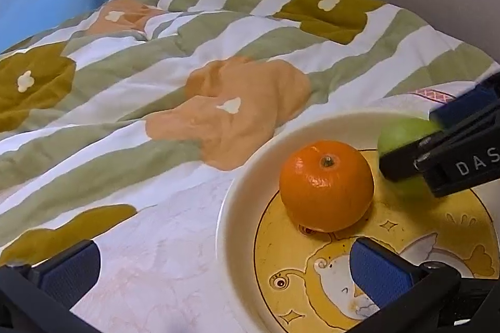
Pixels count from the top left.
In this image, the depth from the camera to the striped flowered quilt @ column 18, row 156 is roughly 638 mm.
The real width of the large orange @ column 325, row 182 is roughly 58 mm.
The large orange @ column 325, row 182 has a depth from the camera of 220 mm.
